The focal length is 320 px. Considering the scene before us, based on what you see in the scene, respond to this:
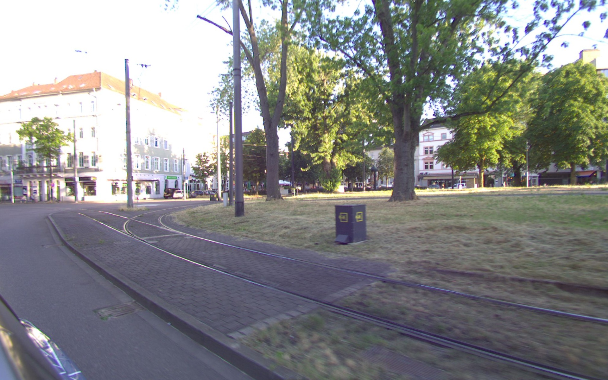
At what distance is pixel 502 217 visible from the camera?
895cm

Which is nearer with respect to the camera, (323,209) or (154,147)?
(323,209)

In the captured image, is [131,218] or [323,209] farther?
[131,218]

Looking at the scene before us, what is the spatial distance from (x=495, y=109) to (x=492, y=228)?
793 cm

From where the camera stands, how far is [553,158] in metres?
42.6

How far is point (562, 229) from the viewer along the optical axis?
6.69m

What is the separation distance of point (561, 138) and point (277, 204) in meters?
38.4

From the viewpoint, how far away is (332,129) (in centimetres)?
3772

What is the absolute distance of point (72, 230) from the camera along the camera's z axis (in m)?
12.2

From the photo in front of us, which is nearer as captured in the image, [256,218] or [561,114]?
[256,218]

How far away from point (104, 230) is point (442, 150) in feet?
133

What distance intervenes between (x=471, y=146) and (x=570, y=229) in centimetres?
3695

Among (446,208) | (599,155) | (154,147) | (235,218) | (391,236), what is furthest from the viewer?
(154,147)

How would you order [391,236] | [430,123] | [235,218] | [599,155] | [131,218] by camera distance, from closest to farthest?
1. [391,236]
2. [235,218]
3. [430,123]
4. [131,218]
5. [599,155]

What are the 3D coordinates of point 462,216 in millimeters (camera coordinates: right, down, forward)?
(4864, 798, 9434)

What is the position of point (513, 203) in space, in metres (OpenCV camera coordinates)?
(8.14, 0.54, 12.00)

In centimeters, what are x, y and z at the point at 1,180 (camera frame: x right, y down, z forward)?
(-5093, -141, 5400)

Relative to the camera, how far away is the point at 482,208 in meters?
11.0

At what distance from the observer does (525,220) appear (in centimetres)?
826

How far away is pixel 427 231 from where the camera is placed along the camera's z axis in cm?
761

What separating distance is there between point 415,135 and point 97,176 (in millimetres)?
50706

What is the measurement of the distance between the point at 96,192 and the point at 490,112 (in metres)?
62.3

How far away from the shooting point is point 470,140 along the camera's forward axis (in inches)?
1435
